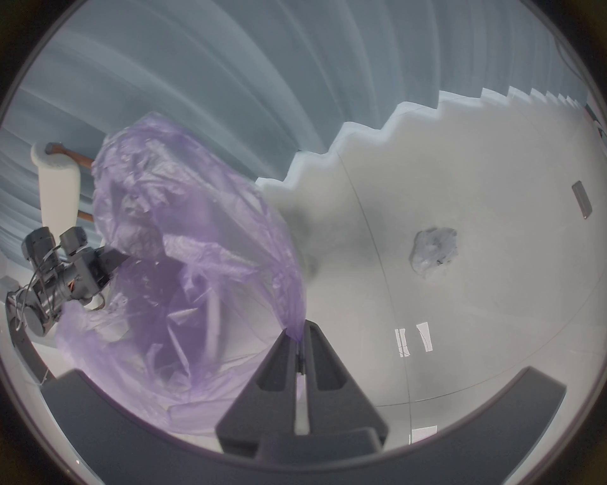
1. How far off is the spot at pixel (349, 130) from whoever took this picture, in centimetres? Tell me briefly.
Measured from the camera, the spot at pixel (349, 130) is 48.4 centimetres away.
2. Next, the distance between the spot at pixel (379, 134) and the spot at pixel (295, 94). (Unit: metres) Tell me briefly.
Between the spot at pixel (379, 134) and the spot at pixel (295, 94), the distance is 0.285 metres.
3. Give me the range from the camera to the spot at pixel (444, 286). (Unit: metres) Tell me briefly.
Relative to the camera, the spot at pixel (444, 286) sits at a depth of 0.265 metres.
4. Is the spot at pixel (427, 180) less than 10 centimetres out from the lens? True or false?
false
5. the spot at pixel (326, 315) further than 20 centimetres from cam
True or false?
true
